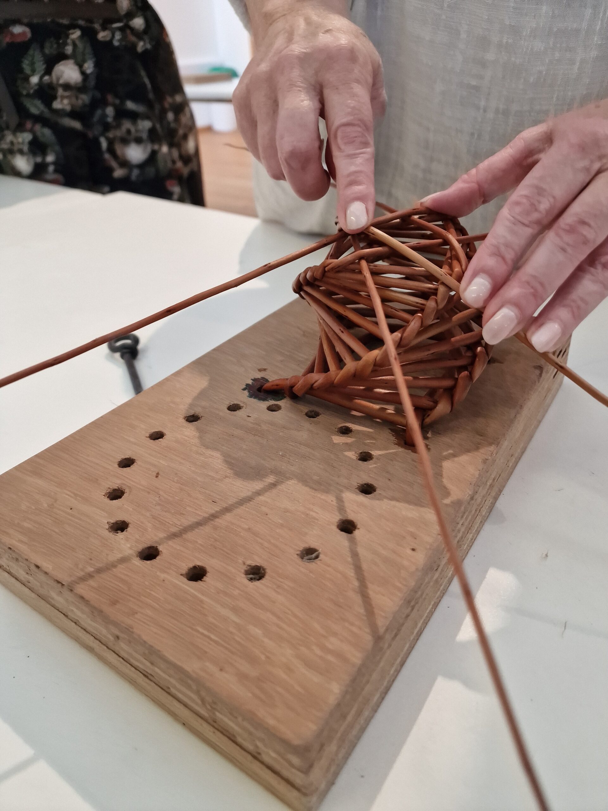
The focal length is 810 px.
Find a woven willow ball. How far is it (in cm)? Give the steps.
Location: (408, 319)
Edges: (362, 411), (431, 213)
Apparent span = sqrt((431 - 362)**2 + (411 - 213)**2) = 210 px
True span ~ 11.0 cm
Distance from the camera = focal length * true span / apparent span = 810 * 11.0 / 210 = 42.4 cm
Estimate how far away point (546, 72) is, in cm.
54.7
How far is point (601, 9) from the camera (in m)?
0.508
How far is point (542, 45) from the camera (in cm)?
53.7
